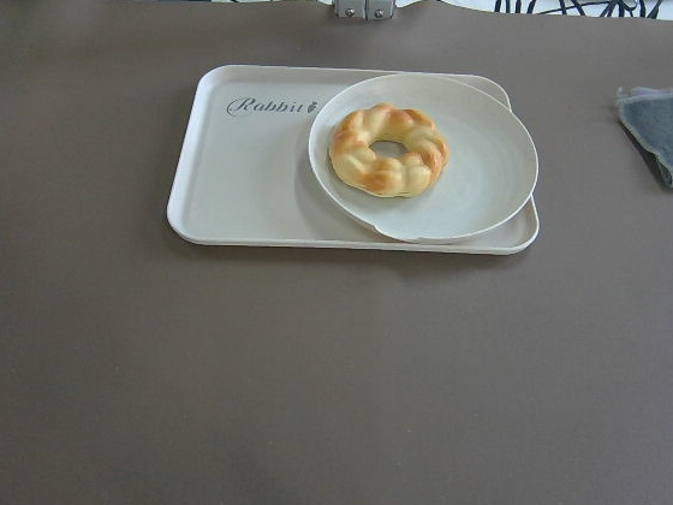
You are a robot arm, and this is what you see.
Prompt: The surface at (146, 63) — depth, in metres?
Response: 0.582 metres

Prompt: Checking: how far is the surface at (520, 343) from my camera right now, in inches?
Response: 16.2 inches

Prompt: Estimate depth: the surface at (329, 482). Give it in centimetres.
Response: 35.2 centimetres

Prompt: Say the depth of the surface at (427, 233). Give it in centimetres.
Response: 45.9 centimetres

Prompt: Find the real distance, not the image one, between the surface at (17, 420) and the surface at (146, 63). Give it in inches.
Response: 14.7 inches

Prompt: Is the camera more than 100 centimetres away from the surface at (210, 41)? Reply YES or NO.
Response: NO

